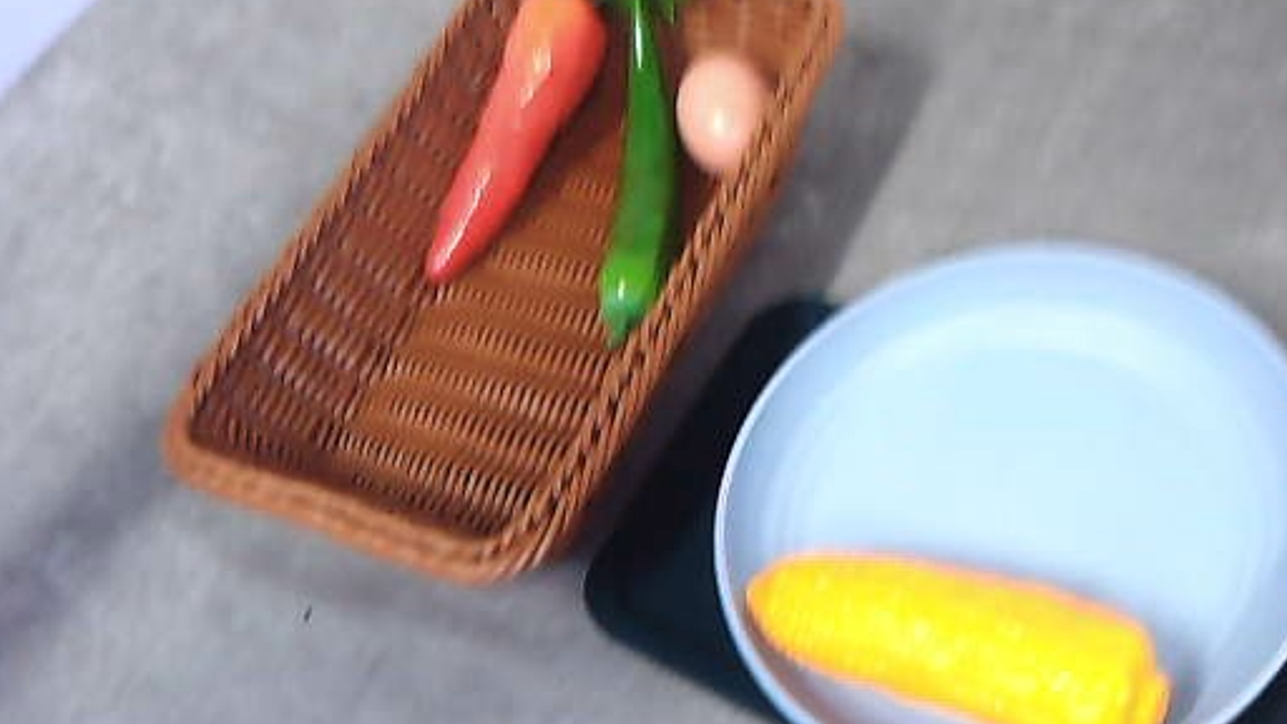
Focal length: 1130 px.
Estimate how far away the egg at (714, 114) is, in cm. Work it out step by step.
Real size ≈ 5.2 cm
Edge pixels: (692, 160), (743, 56)
Apparent size = √((743 − 692)² + (160 − 56)²) = 116 px
Distance = focal length × real size / apparent size = 1130 × 5.2 / 116 = 50.7 cm
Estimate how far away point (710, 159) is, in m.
0.472
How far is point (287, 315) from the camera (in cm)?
48.1
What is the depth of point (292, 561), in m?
0.482
